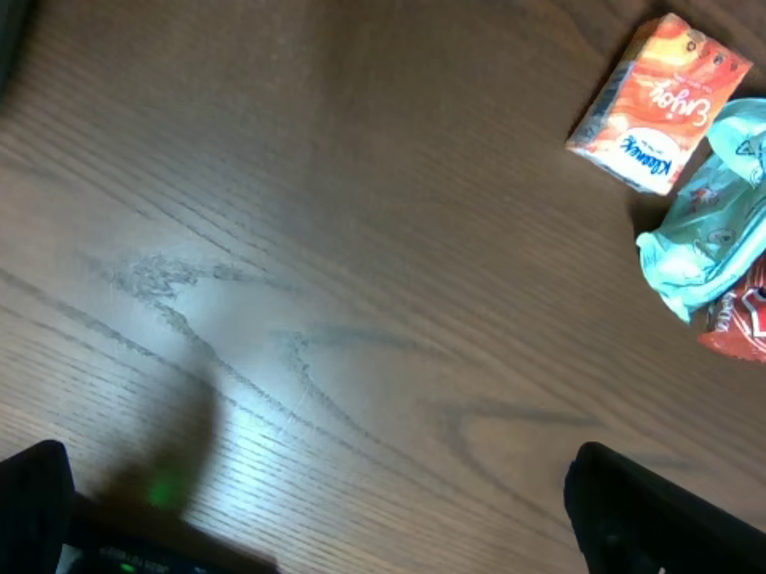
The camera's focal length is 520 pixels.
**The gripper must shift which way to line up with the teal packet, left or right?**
right

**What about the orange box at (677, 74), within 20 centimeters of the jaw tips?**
no

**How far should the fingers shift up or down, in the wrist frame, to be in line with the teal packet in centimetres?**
up: 0.2 centimeters

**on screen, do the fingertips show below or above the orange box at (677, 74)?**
below

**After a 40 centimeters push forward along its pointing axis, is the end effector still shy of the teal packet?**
no

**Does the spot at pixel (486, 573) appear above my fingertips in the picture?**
no

